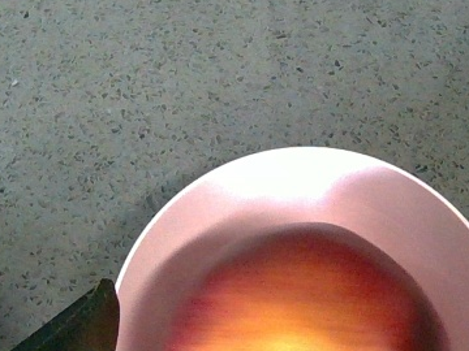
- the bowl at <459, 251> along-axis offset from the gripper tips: 51 millimetres
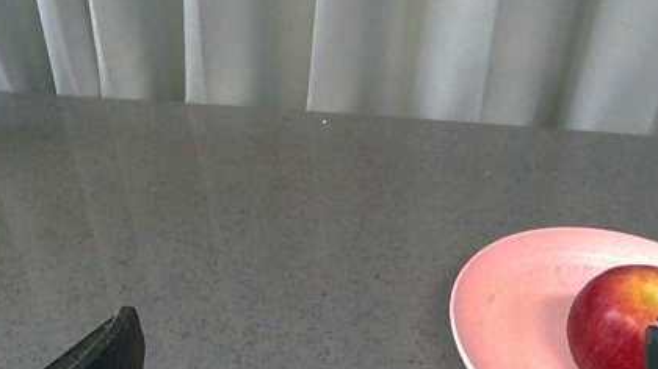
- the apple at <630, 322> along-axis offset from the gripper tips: 196 millimetres
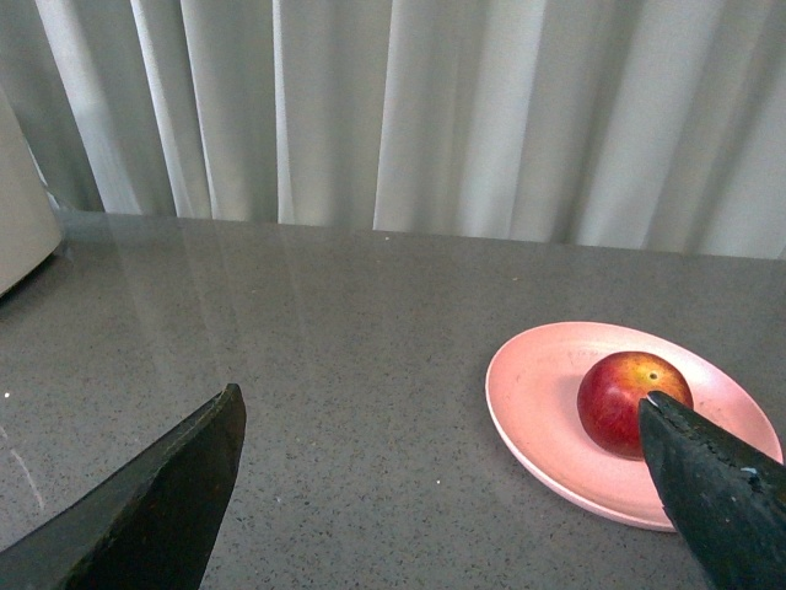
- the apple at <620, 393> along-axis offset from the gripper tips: 200 millimetres
